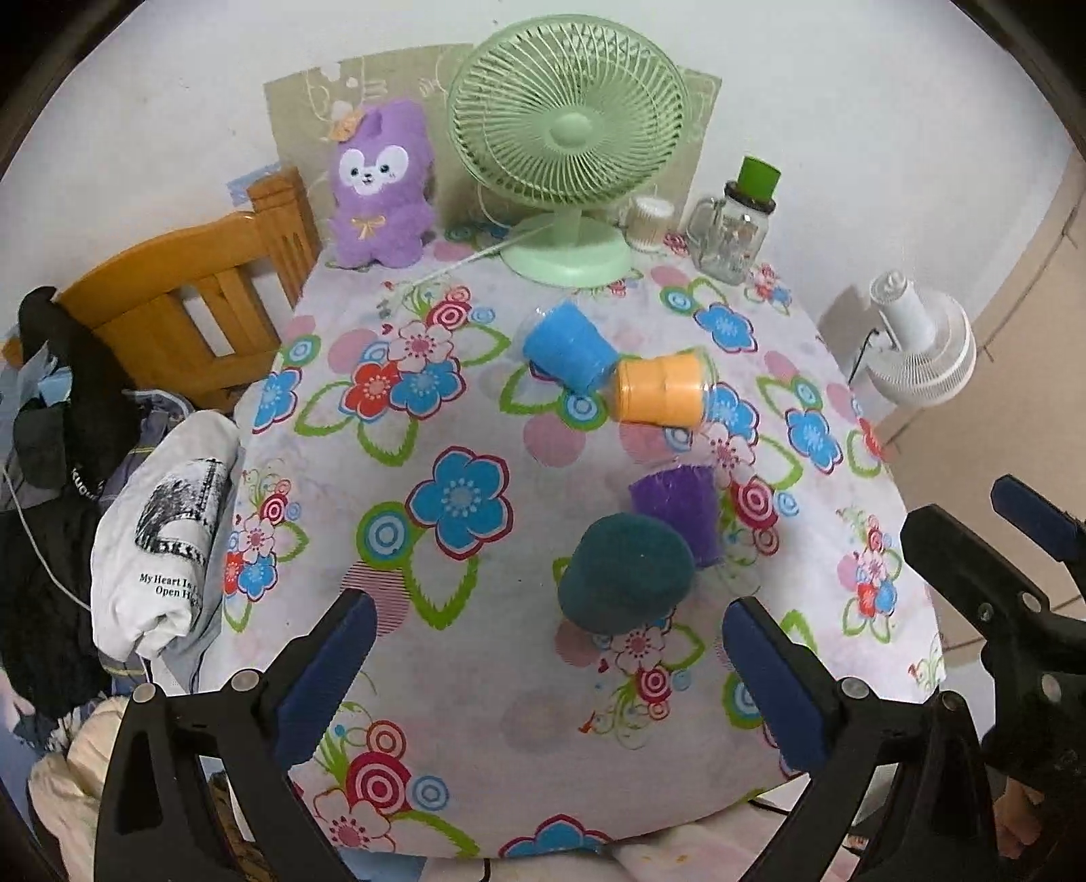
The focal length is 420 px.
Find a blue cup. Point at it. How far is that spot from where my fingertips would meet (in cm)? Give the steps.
Where the fingertips would meet: at (546, 581), depth ≈ 13.1 cm
Blue cup: at (567, 347), depth ≈ 35.1 cm
Ahead = object depth − fingertip depth = 35.1 − 13.1 = 22.0 cm
Right of the fingertips ≈ 1.8 cm
Down from the fingertips ≈ -14.3 cm
Straight-line distance = √(ahead² + right² + down²) = √(22.0² + 1.8² + (-14.3)²) = 26.3 cm
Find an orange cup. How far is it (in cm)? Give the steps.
Location: (665, 390)
Edges: (660, 425), (667, 355)
Span in the image = √((667 − 660)² + (425 − 355)²) = 70 px
Physical span ≈ 6.1 cm
Depth = focal length × physical span / span in the image = 420 × 6.1 / 70 = 36.6 cm
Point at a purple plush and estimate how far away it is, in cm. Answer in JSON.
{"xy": [379, 176], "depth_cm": 37.1}
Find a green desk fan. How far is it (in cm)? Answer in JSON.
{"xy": [522, 121], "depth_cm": 25.7}
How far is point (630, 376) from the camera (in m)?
0.34
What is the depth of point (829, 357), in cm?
47.1
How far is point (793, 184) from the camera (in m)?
0.48
